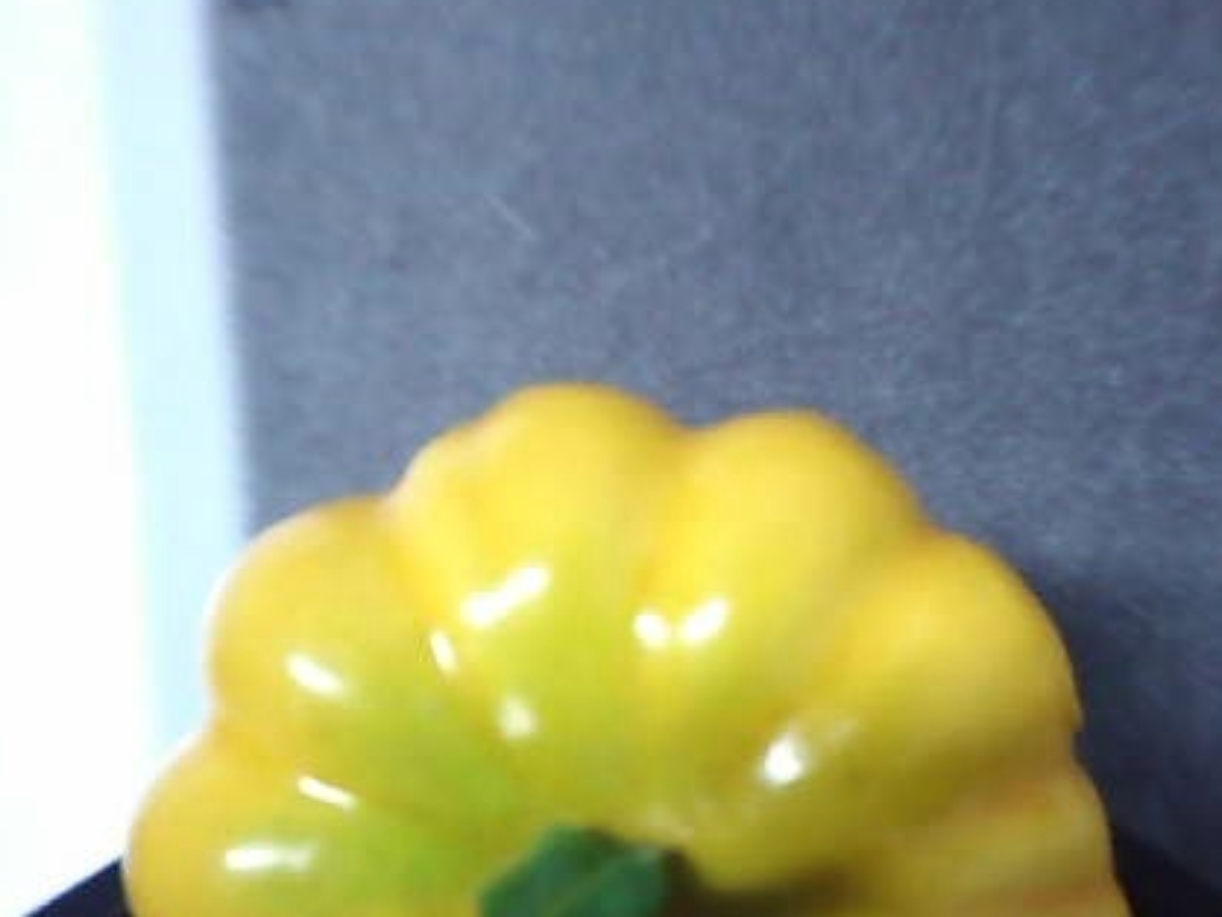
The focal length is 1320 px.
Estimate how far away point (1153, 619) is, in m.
0.18
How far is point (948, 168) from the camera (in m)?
0.19
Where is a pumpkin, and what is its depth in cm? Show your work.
Pixel: (631, 810)
Edges: (139, 815), (1103, 815)
Apparent size = 1103 - 139 = 964 px
Actual size: about 7.0 cm
Depth = focal length * actual size / apparent size = 1320 * 7.0 / 964 = 9.6 cm
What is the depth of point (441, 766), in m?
0.09
